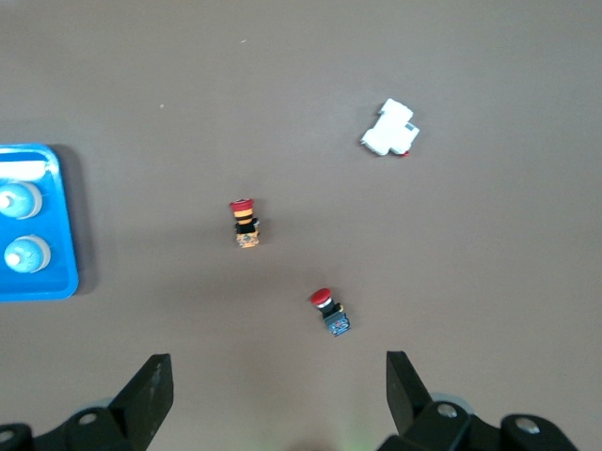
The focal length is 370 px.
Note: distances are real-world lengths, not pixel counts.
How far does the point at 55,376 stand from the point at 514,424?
0.825 meters

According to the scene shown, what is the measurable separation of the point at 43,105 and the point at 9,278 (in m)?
0.315

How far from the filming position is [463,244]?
61.9 centimetres

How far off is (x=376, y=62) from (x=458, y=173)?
0.223 m

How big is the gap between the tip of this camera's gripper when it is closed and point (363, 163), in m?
0.480

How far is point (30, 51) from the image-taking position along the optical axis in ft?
1.923

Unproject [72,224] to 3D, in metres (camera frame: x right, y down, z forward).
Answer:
(-0.405, -0.005, 0.634)

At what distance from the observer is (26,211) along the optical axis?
0.604 meters

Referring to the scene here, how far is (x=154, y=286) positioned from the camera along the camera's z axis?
64.9 centimetres

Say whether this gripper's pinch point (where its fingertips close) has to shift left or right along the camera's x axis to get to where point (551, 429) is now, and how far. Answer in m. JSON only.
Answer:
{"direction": "right", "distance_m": 0.076}

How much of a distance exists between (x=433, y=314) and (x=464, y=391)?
0.165 m

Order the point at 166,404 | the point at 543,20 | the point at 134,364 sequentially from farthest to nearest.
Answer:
the point at 134,364, the point at 543,20, the point at 166,404

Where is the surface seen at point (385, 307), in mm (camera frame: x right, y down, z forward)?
(145, 143, 643)

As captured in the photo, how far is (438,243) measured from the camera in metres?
0.620

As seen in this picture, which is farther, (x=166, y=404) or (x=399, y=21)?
(x=399, y=21)

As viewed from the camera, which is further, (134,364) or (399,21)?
(134,364)

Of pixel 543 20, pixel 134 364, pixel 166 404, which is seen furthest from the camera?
pixel 134 364

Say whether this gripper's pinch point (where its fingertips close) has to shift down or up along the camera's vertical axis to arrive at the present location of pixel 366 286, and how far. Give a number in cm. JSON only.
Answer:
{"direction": "down", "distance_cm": 4.4}

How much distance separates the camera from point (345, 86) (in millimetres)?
581

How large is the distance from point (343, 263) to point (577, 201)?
40.1 centimetres

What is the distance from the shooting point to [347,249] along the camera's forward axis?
626mm

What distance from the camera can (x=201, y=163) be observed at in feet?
1.998

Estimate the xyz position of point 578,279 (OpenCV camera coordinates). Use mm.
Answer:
(475, 91, 623)

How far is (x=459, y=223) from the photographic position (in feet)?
2.011

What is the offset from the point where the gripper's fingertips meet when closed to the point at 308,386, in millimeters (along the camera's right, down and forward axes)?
(22, 237, 510)

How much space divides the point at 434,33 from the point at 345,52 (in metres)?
0.140

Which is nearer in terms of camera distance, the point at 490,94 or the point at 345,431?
the point at 490,94
